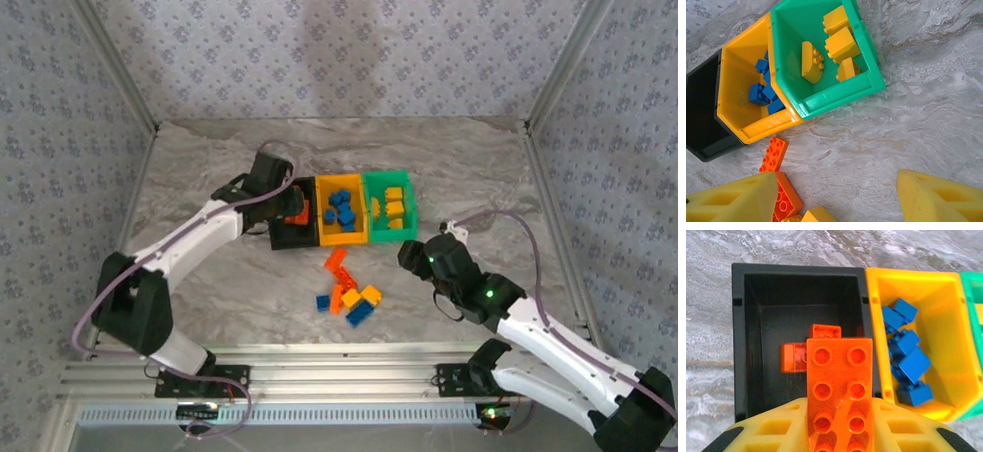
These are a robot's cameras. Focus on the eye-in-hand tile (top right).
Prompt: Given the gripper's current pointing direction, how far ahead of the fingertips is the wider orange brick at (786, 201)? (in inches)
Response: About 4.0 inches.

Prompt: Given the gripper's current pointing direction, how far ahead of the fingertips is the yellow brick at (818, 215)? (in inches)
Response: About 2.9 inches.

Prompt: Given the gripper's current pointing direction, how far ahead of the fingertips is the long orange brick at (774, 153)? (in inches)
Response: About 6.4 inches.

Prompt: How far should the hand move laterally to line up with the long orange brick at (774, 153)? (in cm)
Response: 9.8 centimetres left.

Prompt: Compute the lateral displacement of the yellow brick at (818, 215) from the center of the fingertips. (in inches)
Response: 0.8 inches left.

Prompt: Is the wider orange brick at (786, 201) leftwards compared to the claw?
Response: Yes.

